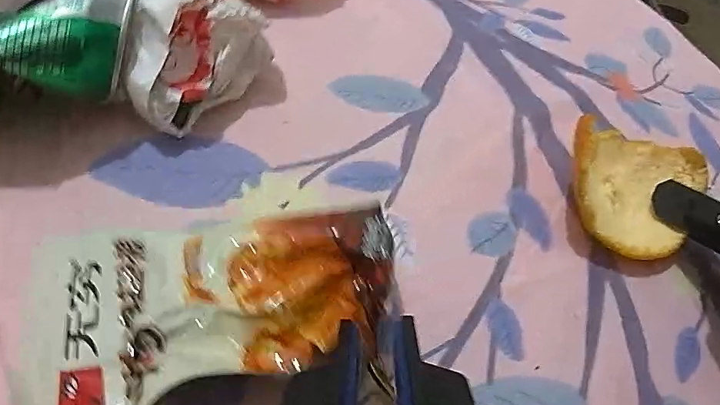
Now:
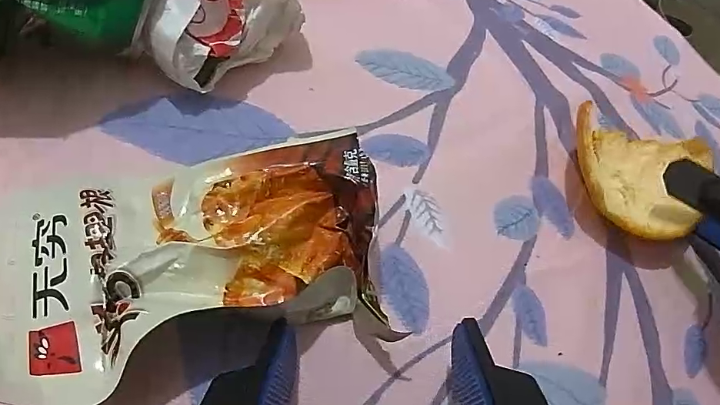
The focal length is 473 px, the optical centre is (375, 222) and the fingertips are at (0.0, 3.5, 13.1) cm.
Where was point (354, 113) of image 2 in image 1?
[328, 143]
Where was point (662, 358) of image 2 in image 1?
[650, 365]
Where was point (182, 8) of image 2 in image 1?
[153, 57]
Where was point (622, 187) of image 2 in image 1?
[612, 192]
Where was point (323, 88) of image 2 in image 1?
[297, 120]
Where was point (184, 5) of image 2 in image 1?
[154, 53]
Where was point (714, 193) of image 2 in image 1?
[698, 212]
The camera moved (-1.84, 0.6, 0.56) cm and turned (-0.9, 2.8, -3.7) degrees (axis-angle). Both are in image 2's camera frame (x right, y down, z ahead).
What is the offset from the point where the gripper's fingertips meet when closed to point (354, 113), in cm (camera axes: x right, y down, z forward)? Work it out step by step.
Same point in image 1: (328, 143)
Lens distortion: small
Corrected for the turn = (328, 143) rotated by (0.9, -2.8, 3.7) degrees = (310, 131)
Shift in x = 310 - 354 = -44 px
Pixels from centre = 310 - 375 = -65 px
Depth = (focal length * move right - pixels from centre * move ahead) / shift = (473 * (-1.84) - (-65) * 0.56) / (-44) = (-870.32 - (-36.4)) / (-44) = -833.92 / (-44) = 19.0 cm
Right of the camera = (x - centre x) * depth / focal length = (354 - 375) * 19.0 / 473 = -0.8 cm
Down from the camera = (y - centre y) * depth / focal length = (113 - 222) * 19.0 / 473 = -4.4 cm
Offset = (right, down, depth) - fingertips = (-0.8, -4.4, 19.0) - (0.0, 3.5, 13.1) = (-0.8, -7.9, 5.9) cm
Between the fingers? no
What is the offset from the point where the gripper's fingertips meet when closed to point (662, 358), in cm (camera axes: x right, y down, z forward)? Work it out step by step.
Same point in image 1: (650, 365)
Lens distortion: too large to triangulate
Estimated depth ≈ 16.0 cm
Right of the camera ≈ 11.6 cm
Down from the camera ≈ 5.5 cm
Offset = (right, down, depth) - fingertips = (11.6, 5.5, 16.0) - (0.0, 3.5, 13.1) = (11.6, 2.0, 2.9) cm
Between the fingers? no
